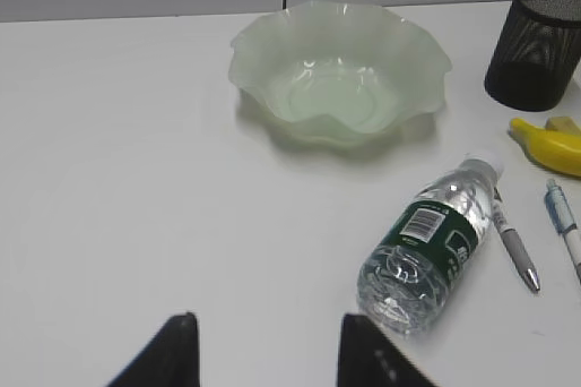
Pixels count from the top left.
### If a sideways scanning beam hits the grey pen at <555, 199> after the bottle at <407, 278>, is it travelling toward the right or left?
right

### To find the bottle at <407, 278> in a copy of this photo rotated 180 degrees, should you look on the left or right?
left

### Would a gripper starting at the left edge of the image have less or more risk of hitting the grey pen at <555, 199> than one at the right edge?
less

